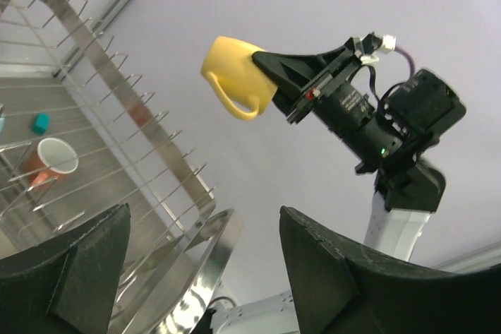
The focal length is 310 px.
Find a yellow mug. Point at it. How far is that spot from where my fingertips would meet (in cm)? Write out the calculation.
Where the fingertips would meet: pixel (203, 208), depth ≈ 14.9 cm
Yellow mug: pixel (240, 85), depth ≈ 39.4 cm
Ahead = object depth − fingertip depth = 39.4 − 14.9 = 24.5 cm
Right of the fingertips ≈ 4.4 cm
Down from the fingertips ≈ -12.9 cm
Total distance = √(ahead² + right² + down²) = √(24.5² + 4.4² + (-12.9)²) = 28.0 cm
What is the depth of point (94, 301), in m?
0.103
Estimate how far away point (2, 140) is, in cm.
63.7
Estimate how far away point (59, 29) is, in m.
0.767
